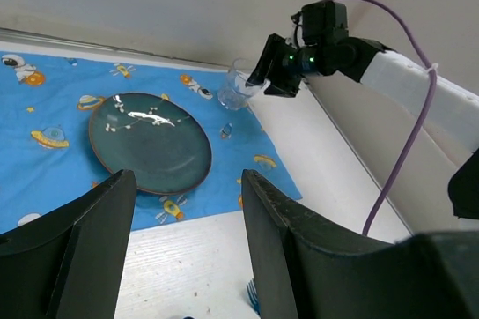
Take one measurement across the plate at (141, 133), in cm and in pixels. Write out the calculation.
Real size: about 21.3 cm
Opposite edges: (94, 110), (206, 175)
Apparent size = sqrt((206 - 94)^2 + (175 - 110)^2) = 129 px
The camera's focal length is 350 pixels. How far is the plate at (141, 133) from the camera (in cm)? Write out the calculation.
Depth = focal length * real size / apparent size = 350 * 21.3 / 129 = 57.8 cm
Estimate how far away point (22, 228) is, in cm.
8.5
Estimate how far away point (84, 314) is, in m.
0.085
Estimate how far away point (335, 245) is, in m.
0.066
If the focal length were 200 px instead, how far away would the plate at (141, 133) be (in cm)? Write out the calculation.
Depth = focal length * real size / apparent size = 200 * 21.3 / 129 = 33.0 cm
